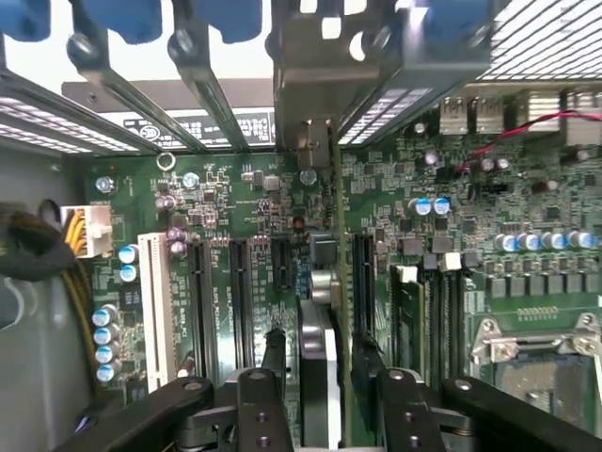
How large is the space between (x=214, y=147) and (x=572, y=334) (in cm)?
20.9

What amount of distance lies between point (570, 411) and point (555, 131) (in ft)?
0.49

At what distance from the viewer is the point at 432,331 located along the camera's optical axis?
19.1 cm

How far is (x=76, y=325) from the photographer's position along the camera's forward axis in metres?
0.18

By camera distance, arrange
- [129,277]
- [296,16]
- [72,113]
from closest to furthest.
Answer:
1. [296,16]
2. [72,113]
3. [129,277]

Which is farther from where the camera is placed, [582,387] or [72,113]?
[582,387]

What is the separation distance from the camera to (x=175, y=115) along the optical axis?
0.18m

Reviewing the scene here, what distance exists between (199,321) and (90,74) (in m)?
0.13

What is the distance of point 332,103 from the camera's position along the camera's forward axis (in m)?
0.10

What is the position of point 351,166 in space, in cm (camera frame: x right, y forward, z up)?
(2.6, 18.7, 3.2)

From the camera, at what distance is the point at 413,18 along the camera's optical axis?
75 mm

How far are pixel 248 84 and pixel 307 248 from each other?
88mm

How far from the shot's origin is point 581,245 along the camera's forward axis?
18.9 cm

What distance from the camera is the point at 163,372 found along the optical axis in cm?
17.5

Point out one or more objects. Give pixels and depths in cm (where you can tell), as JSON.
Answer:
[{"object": "gpu", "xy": [320, 377]}, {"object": "motherboard", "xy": [235, 188], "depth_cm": 18.4}]

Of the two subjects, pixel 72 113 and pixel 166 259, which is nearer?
pixel 72 113

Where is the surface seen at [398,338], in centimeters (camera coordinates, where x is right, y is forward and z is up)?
(5.0, 18.9, -5.5)

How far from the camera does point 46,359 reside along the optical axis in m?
0.16
